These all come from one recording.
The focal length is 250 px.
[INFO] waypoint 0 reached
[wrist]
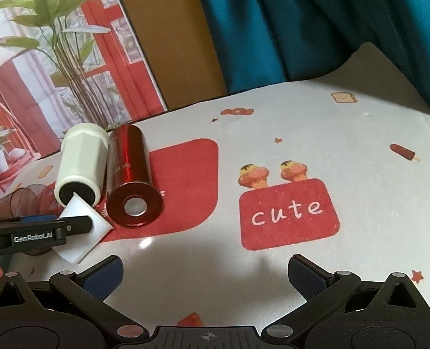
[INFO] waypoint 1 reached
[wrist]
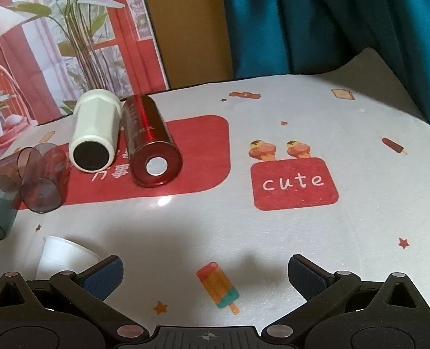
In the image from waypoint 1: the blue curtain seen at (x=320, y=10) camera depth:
385 millimetres.
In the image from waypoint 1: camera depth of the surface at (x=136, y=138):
299 millimetres.
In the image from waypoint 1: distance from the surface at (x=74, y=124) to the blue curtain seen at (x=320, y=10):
488 millimetres.
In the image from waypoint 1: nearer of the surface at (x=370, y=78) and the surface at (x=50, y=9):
The surface at (x=370, y=78).
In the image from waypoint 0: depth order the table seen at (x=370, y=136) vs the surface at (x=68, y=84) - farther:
The surface at (x=68, y=84).
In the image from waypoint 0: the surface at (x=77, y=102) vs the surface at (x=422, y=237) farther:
The surface at (x=77, y=102).
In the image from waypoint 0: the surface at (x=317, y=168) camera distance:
275 millimetres.
